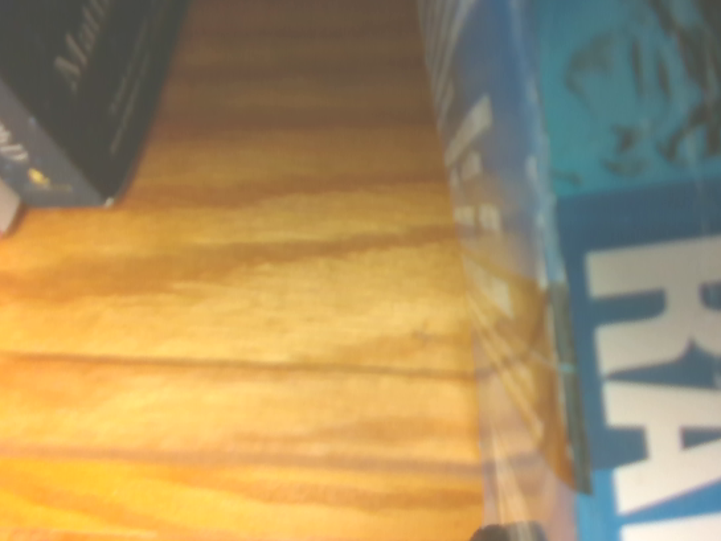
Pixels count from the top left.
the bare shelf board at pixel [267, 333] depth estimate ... 0.176 m.
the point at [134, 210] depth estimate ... 0.187 m.
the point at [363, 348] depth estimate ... 0.173 m.
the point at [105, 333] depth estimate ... 0.179 m.
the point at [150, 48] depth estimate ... 0.191 m.
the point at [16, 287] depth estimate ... 0.184 m.
